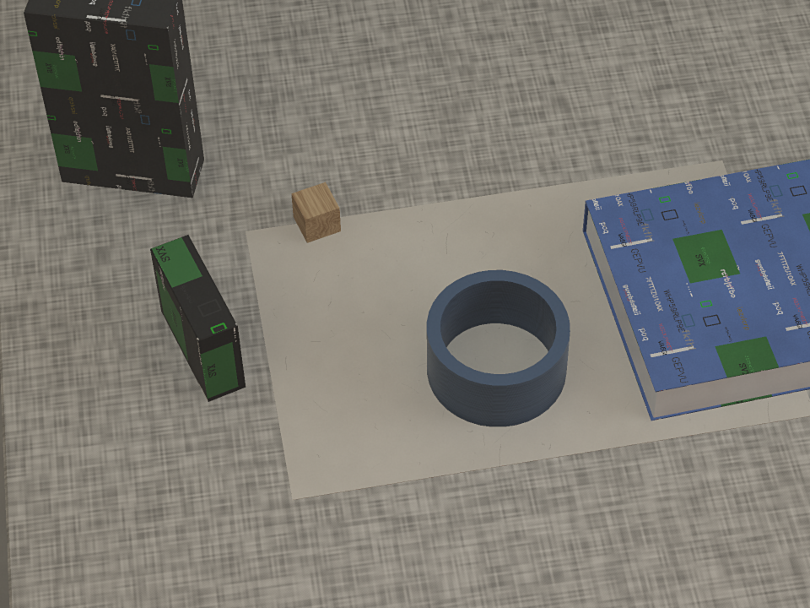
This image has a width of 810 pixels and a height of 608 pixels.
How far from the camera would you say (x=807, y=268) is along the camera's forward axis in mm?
1380

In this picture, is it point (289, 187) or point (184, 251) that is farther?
point (289, 187)

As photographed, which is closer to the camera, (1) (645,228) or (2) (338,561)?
(2) (338,561)

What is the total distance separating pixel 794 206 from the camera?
1413mm

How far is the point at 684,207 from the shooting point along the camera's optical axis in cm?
141.3

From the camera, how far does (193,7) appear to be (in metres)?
1.586

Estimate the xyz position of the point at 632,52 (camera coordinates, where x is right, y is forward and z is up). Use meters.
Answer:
(0.172, 1.551, 0.190)

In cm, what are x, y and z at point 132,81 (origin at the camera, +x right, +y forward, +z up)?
(-18.3, 137.9, 15.0)

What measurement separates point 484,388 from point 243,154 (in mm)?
297

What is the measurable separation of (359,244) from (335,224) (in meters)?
0.022

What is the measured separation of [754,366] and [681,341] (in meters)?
0.051

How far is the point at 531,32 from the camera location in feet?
5.134

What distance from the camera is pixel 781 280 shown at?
54.09 inches

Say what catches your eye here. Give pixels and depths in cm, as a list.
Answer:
- box [118,93]: 139.1 cm

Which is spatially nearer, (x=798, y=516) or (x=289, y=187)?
(x=798, y=516)

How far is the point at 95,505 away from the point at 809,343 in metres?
0.477

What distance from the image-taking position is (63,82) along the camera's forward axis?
1391mm

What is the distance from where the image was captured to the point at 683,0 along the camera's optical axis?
1.583 meters
